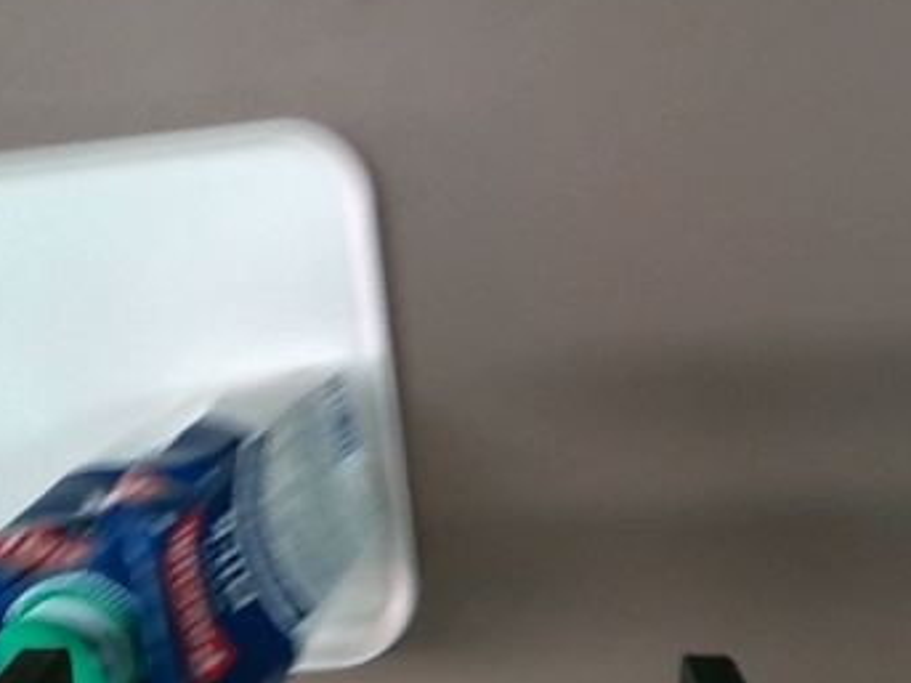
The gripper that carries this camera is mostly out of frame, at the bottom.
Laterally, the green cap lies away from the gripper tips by 7.0 centimetres to the left.
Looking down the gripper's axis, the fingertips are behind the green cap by 5.8 centimetres.
